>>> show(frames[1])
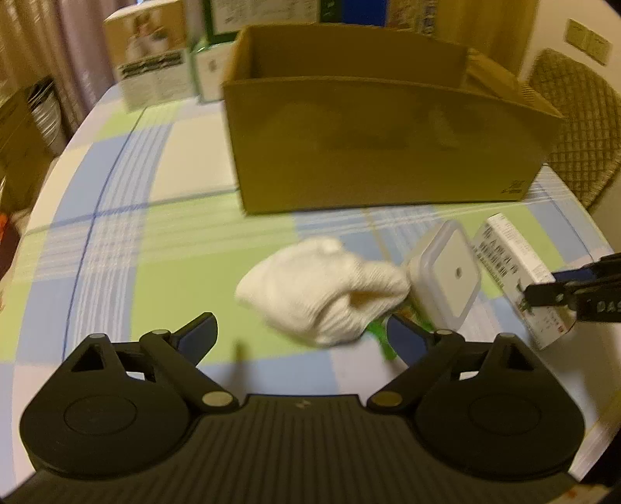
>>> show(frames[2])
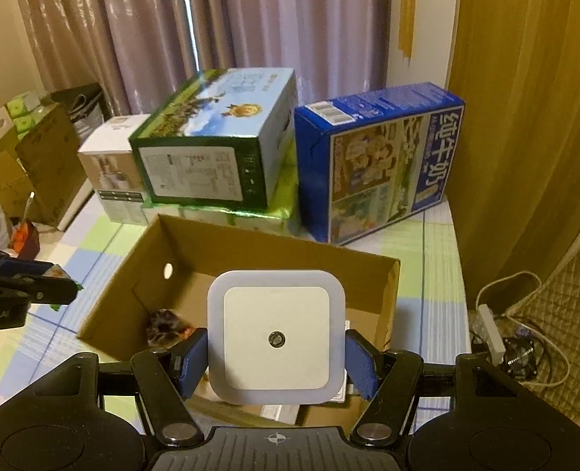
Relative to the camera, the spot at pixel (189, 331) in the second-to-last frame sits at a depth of 4.4 inches.
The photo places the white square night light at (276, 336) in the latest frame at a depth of 5.2 inches.
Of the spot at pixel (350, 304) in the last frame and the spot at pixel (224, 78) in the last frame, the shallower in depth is the spot at pixel (350, 304) in the last frame.
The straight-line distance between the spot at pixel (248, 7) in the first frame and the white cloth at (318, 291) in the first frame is 15.3 inches.
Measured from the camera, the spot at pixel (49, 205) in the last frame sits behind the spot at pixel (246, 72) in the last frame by 19.0 inches.
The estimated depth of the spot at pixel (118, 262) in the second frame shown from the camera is 21.8 inches.
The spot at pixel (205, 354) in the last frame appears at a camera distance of 4.8 inches.
